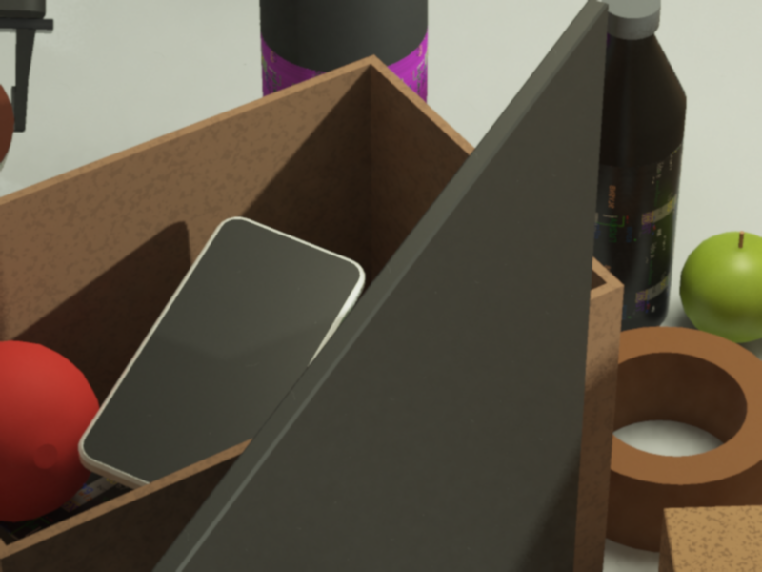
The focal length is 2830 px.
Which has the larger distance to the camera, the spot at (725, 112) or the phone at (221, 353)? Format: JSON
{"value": "spot at (725, 112)"}
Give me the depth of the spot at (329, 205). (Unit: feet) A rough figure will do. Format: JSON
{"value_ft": 5}
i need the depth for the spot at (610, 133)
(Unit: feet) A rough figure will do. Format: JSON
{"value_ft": 5}
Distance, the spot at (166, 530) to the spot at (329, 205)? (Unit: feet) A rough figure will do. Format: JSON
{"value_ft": 1}
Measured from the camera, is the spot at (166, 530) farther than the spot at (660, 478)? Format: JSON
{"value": false}
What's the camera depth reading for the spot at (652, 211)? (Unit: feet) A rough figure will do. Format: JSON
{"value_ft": 5}
